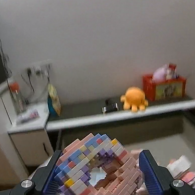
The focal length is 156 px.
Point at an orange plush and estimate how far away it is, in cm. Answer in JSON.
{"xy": [134, 99], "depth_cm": 105.4}
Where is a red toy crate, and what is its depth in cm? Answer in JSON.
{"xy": [164, 87], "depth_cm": 111.9}
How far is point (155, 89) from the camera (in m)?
1.121
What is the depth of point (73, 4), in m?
0.964
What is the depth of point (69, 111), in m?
1.196
